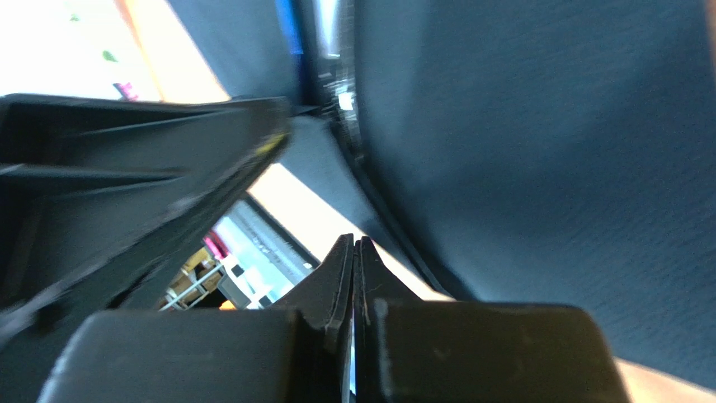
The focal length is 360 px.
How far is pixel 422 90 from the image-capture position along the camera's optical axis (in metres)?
0.095

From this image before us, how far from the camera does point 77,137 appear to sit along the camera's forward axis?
11.4cm

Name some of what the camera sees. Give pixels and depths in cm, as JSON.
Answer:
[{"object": "napkin", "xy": [546, 168], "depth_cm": 8.2}]

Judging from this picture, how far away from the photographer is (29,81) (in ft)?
1.880

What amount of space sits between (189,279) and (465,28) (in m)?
4.996

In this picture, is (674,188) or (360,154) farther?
(360,154)

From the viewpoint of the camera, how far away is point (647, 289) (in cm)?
8.2

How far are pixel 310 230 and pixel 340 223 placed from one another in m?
0.066

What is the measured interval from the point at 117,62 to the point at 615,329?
1.557ft

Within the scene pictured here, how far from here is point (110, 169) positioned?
102 mm

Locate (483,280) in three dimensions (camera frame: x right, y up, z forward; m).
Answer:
(0.047, -0.029, 0.130)

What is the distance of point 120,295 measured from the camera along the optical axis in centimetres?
10.0

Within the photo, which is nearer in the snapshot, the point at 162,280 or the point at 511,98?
the point at 511,98

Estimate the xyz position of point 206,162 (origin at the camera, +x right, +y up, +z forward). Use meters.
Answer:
(-0.043, 0.011, 0.106)

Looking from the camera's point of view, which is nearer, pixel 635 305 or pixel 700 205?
pixel 700 205

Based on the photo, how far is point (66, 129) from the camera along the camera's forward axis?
0.369 feet

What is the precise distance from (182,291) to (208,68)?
486.9 cm

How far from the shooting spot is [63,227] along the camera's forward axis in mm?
102
